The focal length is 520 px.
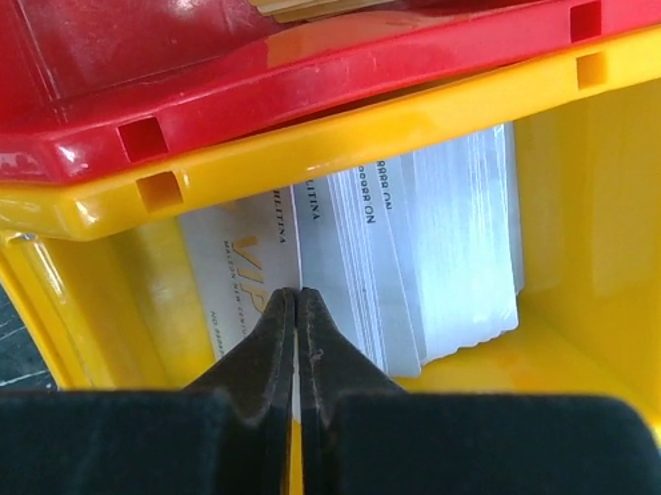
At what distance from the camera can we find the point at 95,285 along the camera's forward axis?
0.14m

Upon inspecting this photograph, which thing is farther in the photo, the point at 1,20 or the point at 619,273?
the point at 619,273

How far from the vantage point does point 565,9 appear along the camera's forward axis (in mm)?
103

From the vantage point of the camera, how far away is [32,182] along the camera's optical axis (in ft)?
0.33

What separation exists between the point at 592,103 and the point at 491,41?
0.200 feet

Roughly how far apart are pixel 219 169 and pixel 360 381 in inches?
1.77

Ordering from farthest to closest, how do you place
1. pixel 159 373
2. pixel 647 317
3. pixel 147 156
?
pixel 159 373
pixel 647 317
pixel 147 156

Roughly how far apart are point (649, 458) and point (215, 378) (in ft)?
0.21

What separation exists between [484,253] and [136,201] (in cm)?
12.6

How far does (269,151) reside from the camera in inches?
3.79

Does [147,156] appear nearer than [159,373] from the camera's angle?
Yes

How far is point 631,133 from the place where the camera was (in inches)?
5.37

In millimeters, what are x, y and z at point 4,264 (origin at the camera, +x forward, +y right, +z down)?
(133, -86, 4)

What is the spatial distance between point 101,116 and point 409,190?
0.314 ft

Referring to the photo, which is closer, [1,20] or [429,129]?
[429,129]

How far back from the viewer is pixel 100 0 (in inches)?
5.69

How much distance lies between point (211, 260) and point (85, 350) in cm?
4.6

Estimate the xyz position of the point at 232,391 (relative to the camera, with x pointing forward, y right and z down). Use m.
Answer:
(0.078, -0.015, 0.021)

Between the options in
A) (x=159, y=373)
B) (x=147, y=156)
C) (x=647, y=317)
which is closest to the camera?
(x=147, y=156)

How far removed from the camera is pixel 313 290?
14.2 cm

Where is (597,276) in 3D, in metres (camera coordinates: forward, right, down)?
(0.166, 0.083, 0.009)

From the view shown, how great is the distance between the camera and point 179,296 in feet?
0.59

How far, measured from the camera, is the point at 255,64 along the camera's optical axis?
0.343ft
